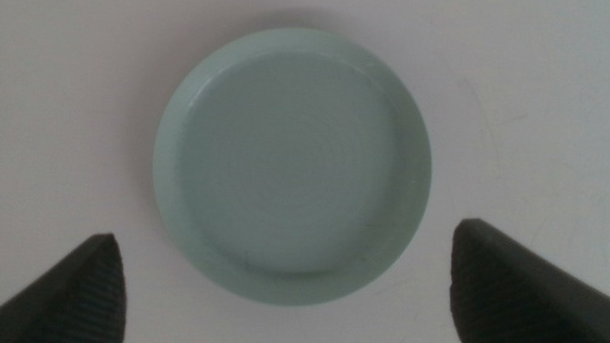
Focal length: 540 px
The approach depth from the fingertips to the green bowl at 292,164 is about 24.2 centimetres.
